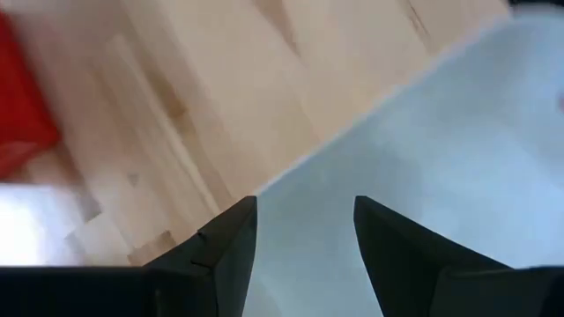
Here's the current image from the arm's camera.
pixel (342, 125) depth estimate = 0.19 m
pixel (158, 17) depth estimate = 0.21 m
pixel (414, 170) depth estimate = 0.18 m
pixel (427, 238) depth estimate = 0.07 m
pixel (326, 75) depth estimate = 0.19 m
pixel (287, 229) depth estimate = 0.19 m
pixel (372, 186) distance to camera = 0.18 m
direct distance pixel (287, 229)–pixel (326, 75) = 0.11 m
